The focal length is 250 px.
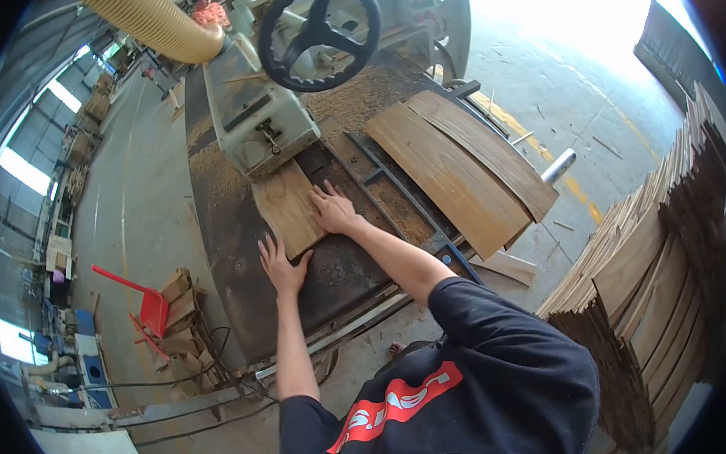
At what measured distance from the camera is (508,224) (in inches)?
20.31

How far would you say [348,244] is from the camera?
64.5cm

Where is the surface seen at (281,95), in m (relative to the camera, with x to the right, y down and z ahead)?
(-0.206, -0.335, 0.558)

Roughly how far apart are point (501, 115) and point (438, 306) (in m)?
1.88

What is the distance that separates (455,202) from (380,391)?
0.43m

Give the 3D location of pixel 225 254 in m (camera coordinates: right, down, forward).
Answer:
(-0.433, 0.089, 0.710)

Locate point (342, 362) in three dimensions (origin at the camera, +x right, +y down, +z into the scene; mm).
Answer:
(-119, 790, 1325)

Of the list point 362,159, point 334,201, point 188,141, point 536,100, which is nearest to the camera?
point 334,201

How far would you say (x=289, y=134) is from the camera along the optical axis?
64.5 centimetres

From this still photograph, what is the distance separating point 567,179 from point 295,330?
186.9 centimetres

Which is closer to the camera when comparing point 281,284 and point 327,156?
point 281,284

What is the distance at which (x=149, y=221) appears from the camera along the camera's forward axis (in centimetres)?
203.6

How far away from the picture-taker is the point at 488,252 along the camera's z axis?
0.52 m

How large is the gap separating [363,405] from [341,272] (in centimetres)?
35.3

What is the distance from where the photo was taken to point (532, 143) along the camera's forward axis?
148.6 centimetres

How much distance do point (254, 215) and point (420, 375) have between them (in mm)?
643

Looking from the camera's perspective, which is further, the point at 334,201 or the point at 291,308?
the point at 334,201

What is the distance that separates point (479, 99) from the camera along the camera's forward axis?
170.3 cm

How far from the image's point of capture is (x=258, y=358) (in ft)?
2.08

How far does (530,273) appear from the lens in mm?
1273

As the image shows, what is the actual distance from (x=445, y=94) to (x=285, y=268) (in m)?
0.72

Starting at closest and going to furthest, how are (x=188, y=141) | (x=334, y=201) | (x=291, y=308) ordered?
(x=291, y=308) < (x=334, y=201) < (x=188, y=141)

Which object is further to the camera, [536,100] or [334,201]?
[536,100]
